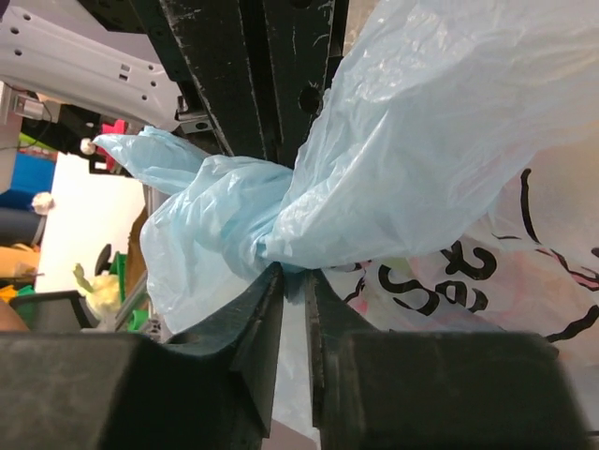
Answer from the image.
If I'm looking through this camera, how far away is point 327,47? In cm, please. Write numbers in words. Twelve centimetres
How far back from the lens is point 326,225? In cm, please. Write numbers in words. Eleven centimetres
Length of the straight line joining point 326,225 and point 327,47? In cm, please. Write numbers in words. Six centimetres
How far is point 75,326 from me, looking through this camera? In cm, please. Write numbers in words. One hundred sixty-five centimetres
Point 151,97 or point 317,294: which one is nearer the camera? Point 317,294
